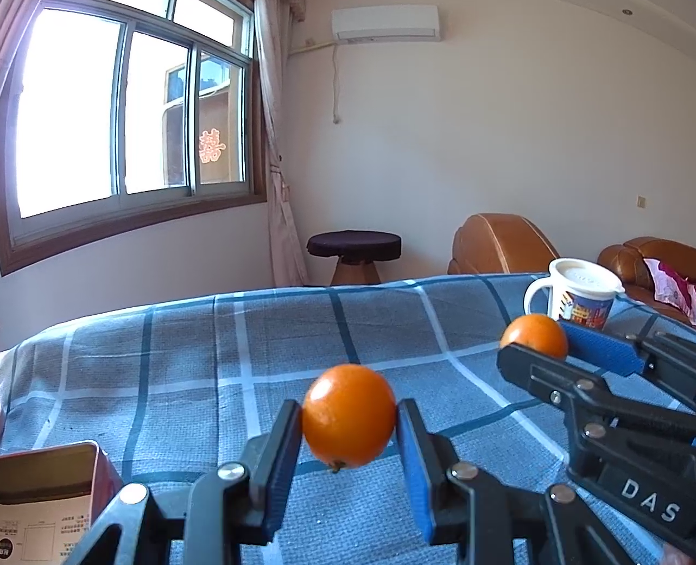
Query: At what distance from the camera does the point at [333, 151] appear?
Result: 2.390 metres
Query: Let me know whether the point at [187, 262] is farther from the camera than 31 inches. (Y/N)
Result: Y
